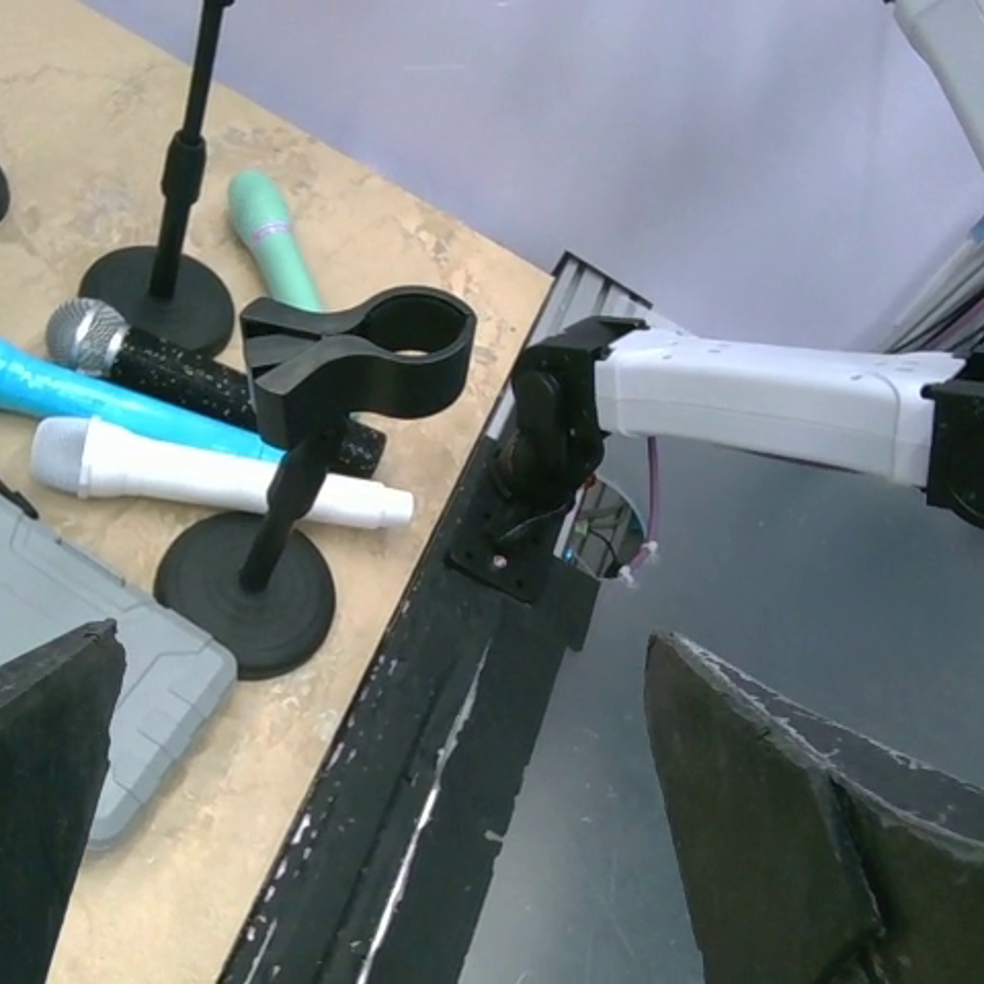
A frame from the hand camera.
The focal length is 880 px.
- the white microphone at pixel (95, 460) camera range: 51.3 cm
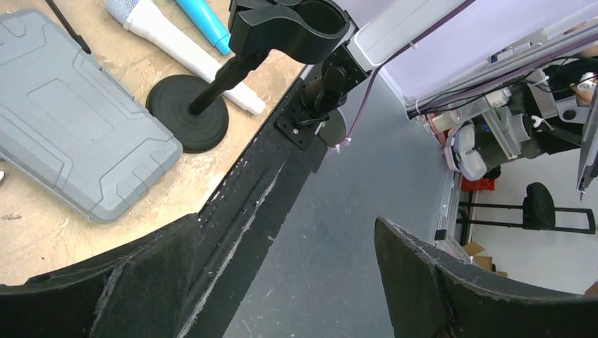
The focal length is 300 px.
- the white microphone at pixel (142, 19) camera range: 36.3 cm
